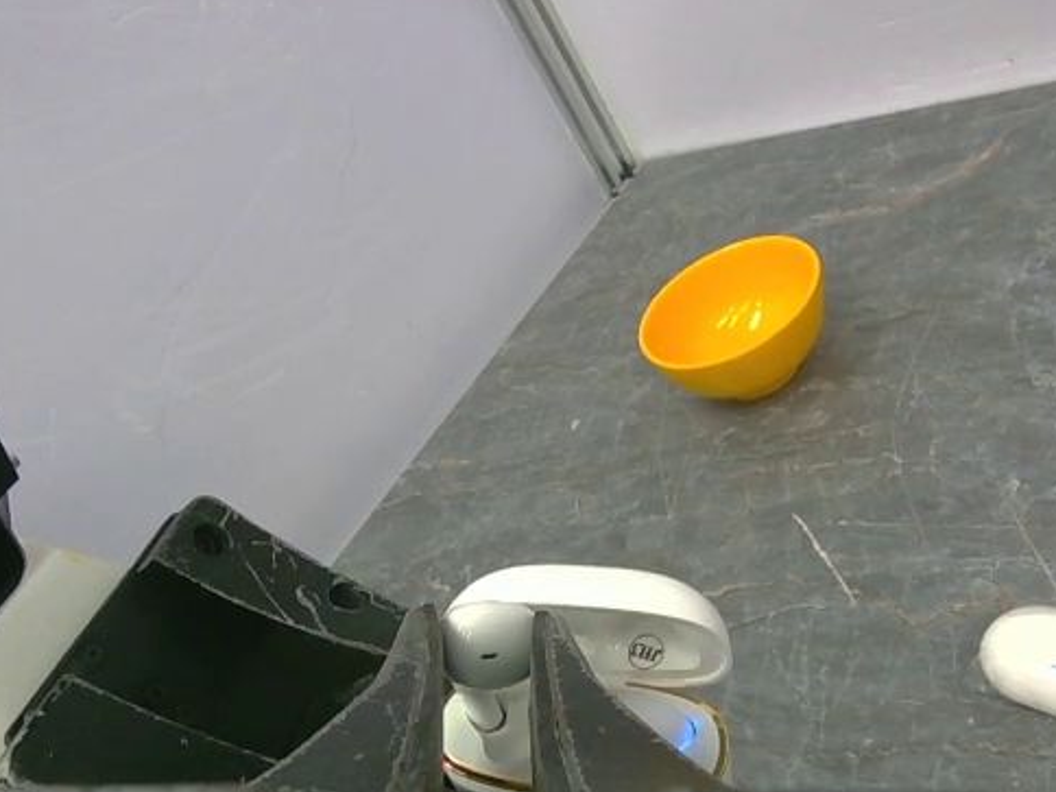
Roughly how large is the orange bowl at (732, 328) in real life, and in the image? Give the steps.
Physical size ≈ 11.0 cm
Edges: (642, 317), (821, 317)
Size in pixels = 821 - 642 = 179 px
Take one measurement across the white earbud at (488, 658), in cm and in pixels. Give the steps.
Physical size ≈ 2.3 cm
Edges: (488, 603), (488, 732)
Size in pixels = 732 - 603 = 129 px
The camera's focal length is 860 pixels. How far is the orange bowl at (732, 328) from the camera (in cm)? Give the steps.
Distance from the camera = focal length * physical size / size in pixels = 860 * 11.0 / 179 = 52.8 cm
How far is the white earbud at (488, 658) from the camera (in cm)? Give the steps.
Distance from the camera = focal length * physical size / size in pixels = 860 * 2.3 / 129 = 15.3 cm
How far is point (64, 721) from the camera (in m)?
0.155
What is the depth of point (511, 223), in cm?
82.7
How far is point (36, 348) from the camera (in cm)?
58.3
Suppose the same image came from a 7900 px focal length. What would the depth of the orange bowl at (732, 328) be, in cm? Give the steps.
Distance from the camera = focal length * physical size / size in pixels = 7900 * 11.0 / 179 = 485.5 cm
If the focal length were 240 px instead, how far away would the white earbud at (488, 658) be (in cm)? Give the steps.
Distance from the camera = focal length * physical size / size in pixels = 240 * 2.3 / 129 = 4.3 cm
